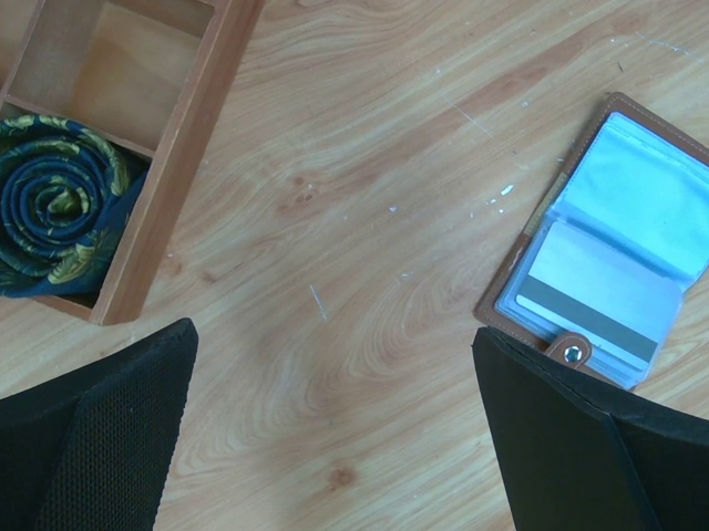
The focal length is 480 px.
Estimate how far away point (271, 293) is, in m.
0.28
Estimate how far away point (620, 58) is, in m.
0.29
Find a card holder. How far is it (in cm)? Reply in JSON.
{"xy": [637, 215], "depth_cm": 27.5}
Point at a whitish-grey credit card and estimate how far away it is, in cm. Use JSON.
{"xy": [592, 290], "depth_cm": 27.3}
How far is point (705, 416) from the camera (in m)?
0.28
